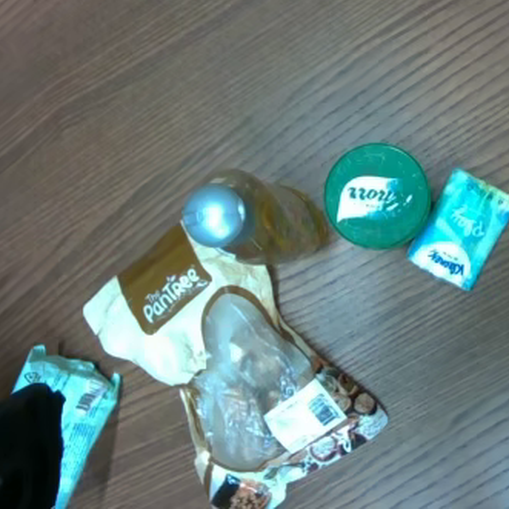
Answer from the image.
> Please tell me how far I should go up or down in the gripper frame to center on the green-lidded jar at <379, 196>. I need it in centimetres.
down 3.4 centimetres
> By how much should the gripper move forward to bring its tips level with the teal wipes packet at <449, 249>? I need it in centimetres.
24.3 centimetres
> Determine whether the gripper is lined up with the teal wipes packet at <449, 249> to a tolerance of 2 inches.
no
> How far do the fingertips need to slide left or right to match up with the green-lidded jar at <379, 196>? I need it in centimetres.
right 3.1 centimetres
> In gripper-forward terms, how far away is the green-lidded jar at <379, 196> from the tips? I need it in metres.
0.209 metres
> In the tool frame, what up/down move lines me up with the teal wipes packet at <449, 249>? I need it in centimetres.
down 8.7 centimetres
